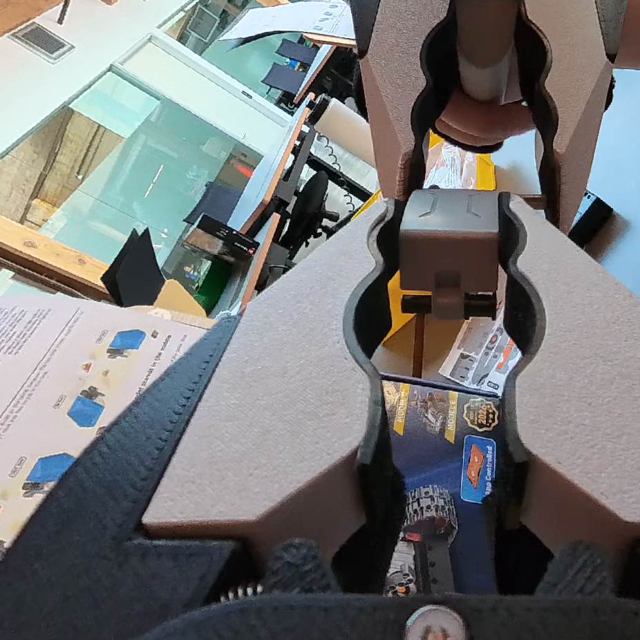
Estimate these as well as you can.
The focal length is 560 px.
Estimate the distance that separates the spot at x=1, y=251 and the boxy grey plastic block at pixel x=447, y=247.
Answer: 138.6 inches.
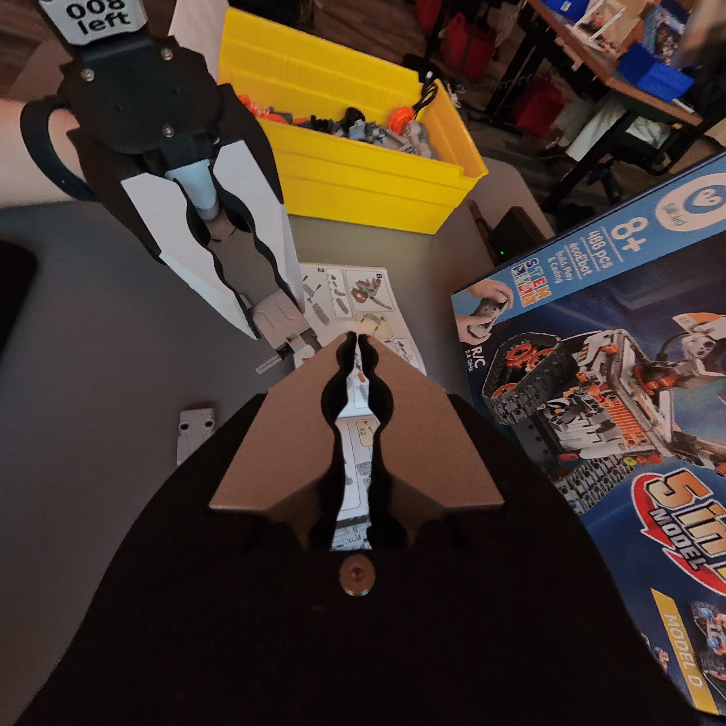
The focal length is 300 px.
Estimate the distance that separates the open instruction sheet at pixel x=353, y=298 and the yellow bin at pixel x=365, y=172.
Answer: 5.3 inches.
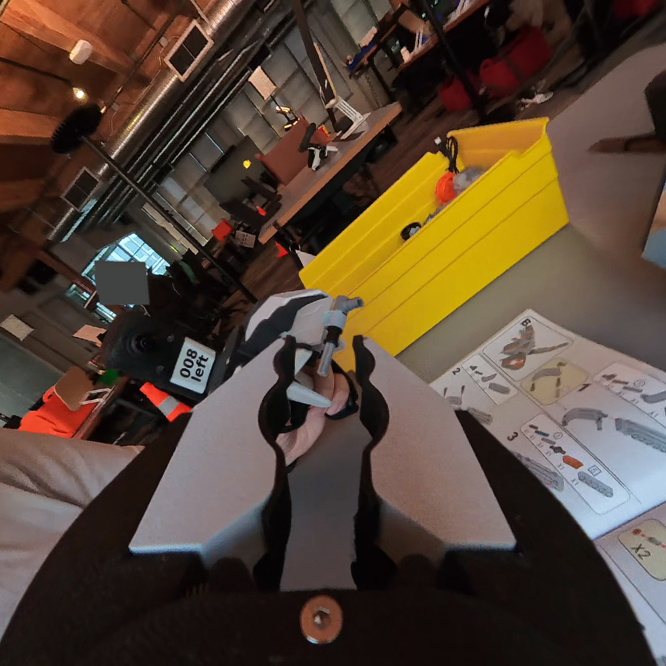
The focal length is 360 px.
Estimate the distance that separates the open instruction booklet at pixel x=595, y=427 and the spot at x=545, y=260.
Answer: 8.2 inches.
